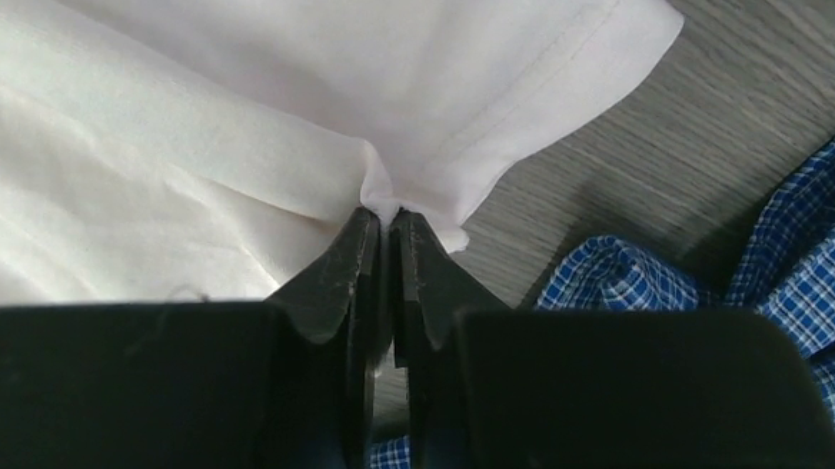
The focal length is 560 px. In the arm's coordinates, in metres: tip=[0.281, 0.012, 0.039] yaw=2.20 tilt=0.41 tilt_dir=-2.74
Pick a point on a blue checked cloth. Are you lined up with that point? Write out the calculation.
Blue checked cloth: at (794, 276)
Where the gripper would land: (389, 213)
Error right in the image ≈ 0.119 m
Error up in the image ≈ -0.021 m
Image right, in the arm's axes = (cos(yaw), sin(yaw)) = (cos(2.20), sin(2.20)) = (-0.589, 0.808)
Image up, in the arm's axes = (-sin(yaw), cos(yaw)) = (-0.808, -0.589)
Move = error right * image right + error up * image up = 0.119 * (-0.589, 0.808) + (-0.021) * (-0.808, -0.589) = (-0.053, 0.109) m
Target = tip + move = (0.281, 0.012) + (-0.053, 0.109) = (0.228, 0.121) m
Length of the move = sqrt((-0.053)^2 + 0.109^2) = 0.121 m
Lined up (within 0.02 m)? 0.121 >= 0.02, so no
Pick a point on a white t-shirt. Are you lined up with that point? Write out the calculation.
White t-shirt: at (235, 26)
Where the gripper would land: (389, 213)
Error right in the image ≈ -0.039 m
Error up in the image ≈ 0.047 m
Image right, in the arm's axes = (cos(yaw), sin(yaw)) = (cos(2.20), sin(2.20)) = (-0.589, 0.808)
Image up, in the arm's axes = (-sin(yaw), cos(yaw)) = (-0.808, -0.589)
Move = error right * image right + error up * image up = -0.039 * (-0.589, 0.808) + 0.047 * (-0.808, -0.589) = (-0.015, -0.059) m
Target = tip + move = (0.281, 0.012) + (-0.015, -0.059) = (0.266, -0.047) m
Length of the move = sqrt((-0.015)^2 + (-0.059)^2) = 0.061 m
Lined up (within 0.02 m)? 0.061 >= 0.02, so no
